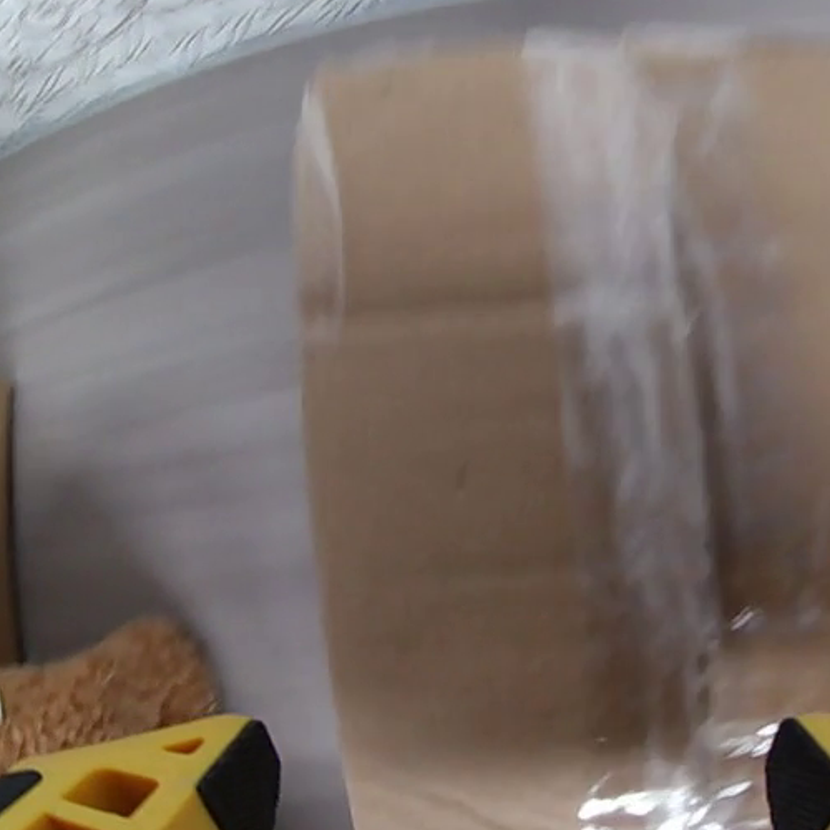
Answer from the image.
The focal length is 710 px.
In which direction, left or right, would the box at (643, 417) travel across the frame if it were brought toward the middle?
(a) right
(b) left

b

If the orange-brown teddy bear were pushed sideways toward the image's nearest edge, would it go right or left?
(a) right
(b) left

b

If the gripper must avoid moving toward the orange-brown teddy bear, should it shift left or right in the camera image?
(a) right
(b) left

a

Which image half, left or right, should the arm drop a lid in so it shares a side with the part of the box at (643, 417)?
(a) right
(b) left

a

